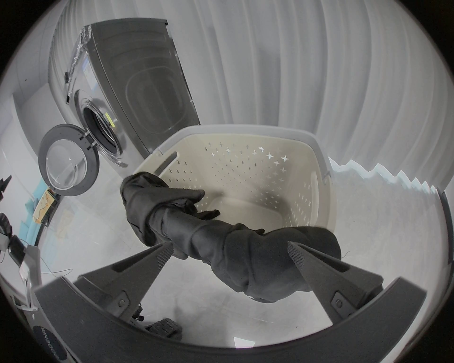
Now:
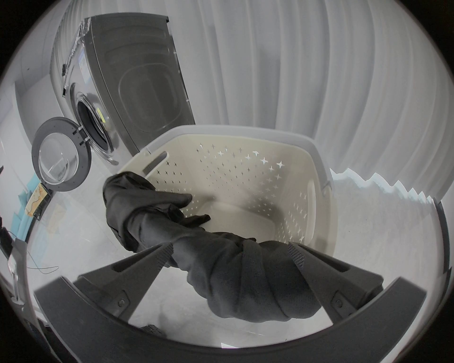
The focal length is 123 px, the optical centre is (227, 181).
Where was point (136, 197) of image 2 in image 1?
[155, 194]
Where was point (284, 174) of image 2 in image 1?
[289, 167]
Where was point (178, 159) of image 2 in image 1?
[188, 158]
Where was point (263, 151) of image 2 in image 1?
[268, 147]
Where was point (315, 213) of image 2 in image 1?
[318, 200]
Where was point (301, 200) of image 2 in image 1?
[305, 190]
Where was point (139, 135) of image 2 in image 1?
[148, 137]
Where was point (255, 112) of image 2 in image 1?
[258, 109]
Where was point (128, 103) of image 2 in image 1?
[136, 107]
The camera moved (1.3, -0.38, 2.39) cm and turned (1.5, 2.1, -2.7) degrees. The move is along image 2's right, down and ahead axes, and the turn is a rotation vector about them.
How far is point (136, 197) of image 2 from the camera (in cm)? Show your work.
Match in image 1: (155, 194)
Lens distortion: too large to triangulate
Estimated depth ≈ 17.8 cm
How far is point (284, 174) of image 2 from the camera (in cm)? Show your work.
Match in image 1: (289, 167)
Lens distortion: too large to triangulate
Estimated depth ≈ 28.4 cm
